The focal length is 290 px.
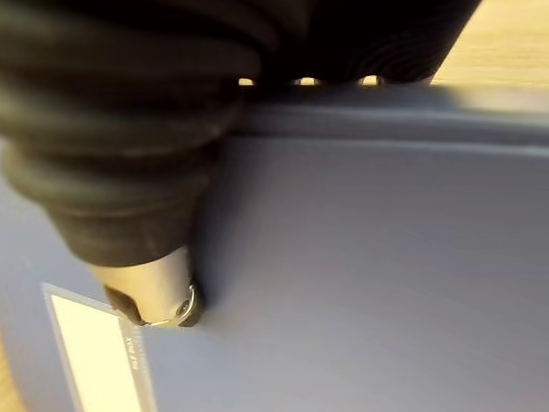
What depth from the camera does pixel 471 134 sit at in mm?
68

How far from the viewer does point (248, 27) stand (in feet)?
0.207

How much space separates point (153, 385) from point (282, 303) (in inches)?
3.79

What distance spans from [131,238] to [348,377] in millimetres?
82

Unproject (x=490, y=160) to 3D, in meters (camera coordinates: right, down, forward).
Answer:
(0.049, -0.010, 0.069)

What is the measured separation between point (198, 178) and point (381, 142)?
0.159 ft

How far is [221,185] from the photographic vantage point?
0.094m

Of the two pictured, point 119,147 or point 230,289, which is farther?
point 230,289

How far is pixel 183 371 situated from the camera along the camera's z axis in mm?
126

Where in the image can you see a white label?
(100,365)

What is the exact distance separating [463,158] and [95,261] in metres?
0.099

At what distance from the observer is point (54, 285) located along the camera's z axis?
157 mm

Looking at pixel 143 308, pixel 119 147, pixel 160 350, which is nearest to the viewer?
pixel 119 147

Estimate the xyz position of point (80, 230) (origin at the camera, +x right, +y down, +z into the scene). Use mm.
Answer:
(-51, 6, 75)

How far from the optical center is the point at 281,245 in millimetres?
94

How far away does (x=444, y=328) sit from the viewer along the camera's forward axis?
8.0 cm

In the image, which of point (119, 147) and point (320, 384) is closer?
point (119, 147)

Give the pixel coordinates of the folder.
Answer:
[373, 286]

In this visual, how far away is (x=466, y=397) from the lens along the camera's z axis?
8.2 centimetres
